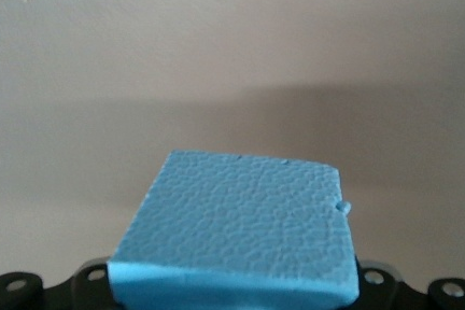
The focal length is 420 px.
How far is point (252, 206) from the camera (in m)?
0.119
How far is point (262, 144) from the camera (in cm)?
22.2
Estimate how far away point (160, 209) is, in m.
0.114
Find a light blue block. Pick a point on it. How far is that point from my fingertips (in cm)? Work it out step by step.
Where the fingertips would meet: at (245, 251), depth ≈ 16.4 cm
Light blue block: at (233, 256), depth ≈ 10.0 cm
Ahead = object depth - fingertip depth = 10.0 - 16.4 = -6.4 cm
Right of the fingertips ≈ 0.1 cm
Down from the fingertips ≈ -2.3 cm
Straight-line distance = √(ahead² + right² + down²) = √((-6.4)² + 0.1² + (-2.3)²) = 6.8 cm
